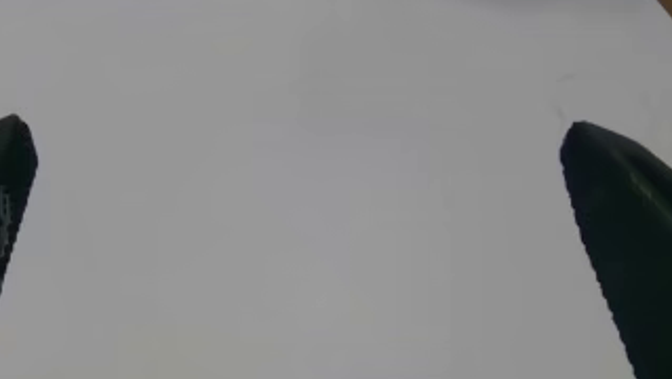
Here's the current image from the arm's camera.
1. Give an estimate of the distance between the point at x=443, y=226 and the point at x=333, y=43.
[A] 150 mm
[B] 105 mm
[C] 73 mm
A
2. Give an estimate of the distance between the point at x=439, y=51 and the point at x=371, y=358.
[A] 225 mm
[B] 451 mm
A
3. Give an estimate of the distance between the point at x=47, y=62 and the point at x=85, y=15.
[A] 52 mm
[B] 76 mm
A
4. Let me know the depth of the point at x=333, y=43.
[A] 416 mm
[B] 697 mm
A
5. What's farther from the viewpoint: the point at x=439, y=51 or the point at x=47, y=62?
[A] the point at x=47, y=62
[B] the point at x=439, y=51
B
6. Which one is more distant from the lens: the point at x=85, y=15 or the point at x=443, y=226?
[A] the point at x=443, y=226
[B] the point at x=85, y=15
B
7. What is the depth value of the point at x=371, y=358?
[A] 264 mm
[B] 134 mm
A
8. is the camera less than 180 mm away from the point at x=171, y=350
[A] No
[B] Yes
A
